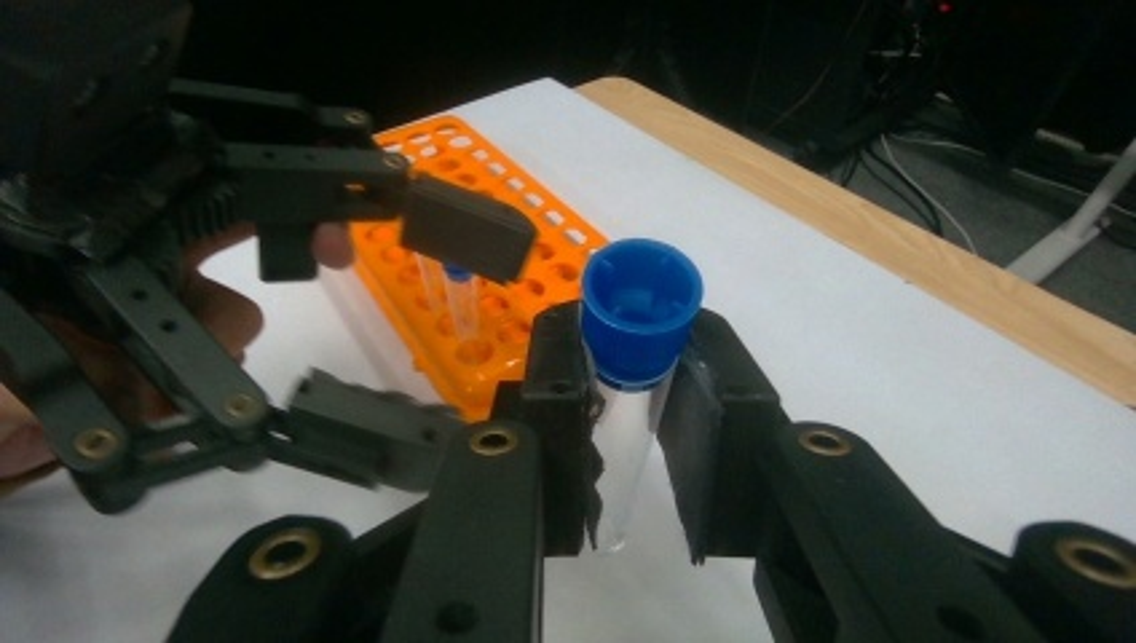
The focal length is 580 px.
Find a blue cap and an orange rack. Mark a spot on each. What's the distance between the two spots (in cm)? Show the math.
Blue cap: at (641, 274), depth ≈ 7.5 cm
Orange rack: at (467, 360), depth ≈ 28.0 cm
Difference in the image plane ≈ 6.2 cm
Depth difference = 28.0 − 7.5 = 20.5 cm
Distance = √(difference in the image plane² + depth difference²) = √(6.2² + 20.5²) = 21.4 cm
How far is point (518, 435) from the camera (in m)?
0.07
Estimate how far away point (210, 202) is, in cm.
15.0
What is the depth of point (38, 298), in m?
0.13
